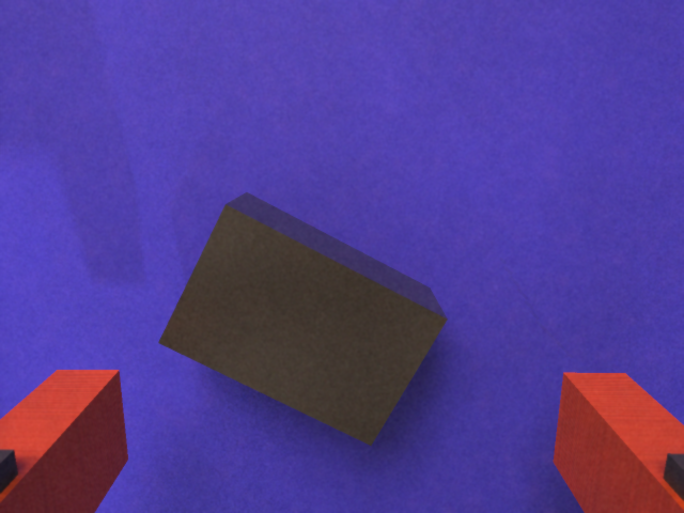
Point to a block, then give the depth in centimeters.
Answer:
(304,319), 11.3 centimeters

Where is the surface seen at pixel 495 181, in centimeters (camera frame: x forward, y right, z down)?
(13.1, 3.7, -1.8)

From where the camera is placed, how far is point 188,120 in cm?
12.8

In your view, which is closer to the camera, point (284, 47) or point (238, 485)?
point (284, 47)

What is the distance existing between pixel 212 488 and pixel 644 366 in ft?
0.398

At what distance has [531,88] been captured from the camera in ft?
0.415

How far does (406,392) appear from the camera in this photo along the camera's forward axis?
0.470 ft

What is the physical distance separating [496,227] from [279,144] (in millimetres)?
57

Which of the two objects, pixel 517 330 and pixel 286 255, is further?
pixel 517 330

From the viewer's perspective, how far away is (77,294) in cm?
13.8

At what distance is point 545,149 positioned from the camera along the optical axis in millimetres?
129

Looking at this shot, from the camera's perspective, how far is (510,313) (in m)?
0.138

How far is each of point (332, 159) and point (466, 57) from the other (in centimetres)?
3.9

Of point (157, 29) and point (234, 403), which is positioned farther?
point (234, 403)

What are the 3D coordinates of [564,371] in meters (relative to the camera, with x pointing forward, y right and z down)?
(0.142, 0.059, 0.030)

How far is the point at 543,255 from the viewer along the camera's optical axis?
135mm

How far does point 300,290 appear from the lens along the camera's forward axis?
112 mm

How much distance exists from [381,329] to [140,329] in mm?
66
